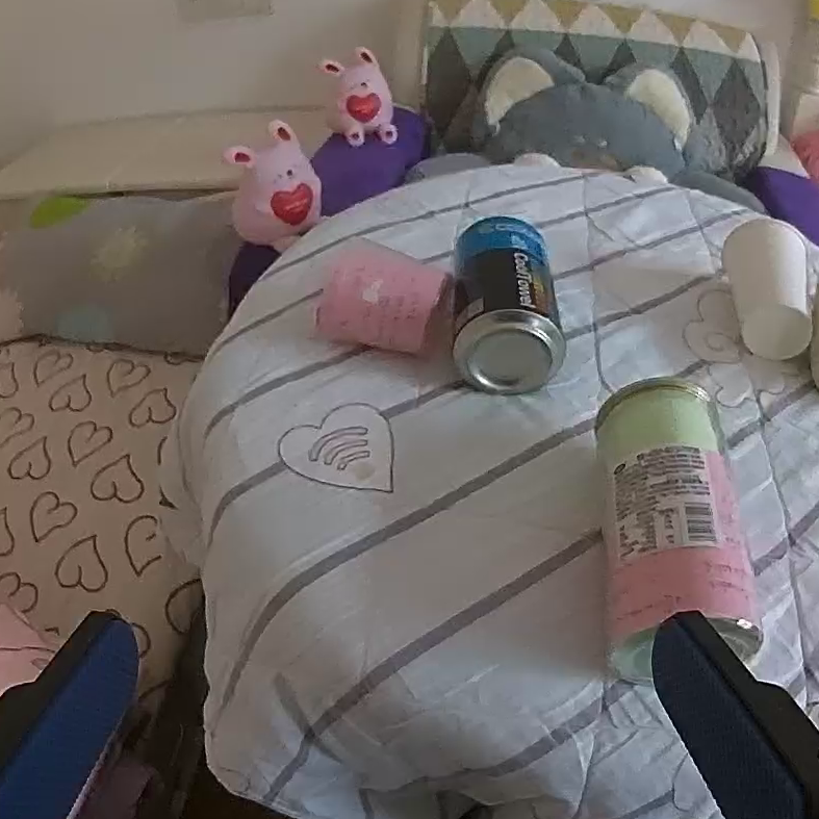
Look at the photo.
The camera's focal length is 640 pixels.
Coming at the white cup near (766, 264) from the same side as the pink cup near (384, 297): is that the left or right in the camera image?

Left.

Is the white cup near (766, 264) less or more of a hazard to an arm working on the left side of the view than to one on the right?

Less.

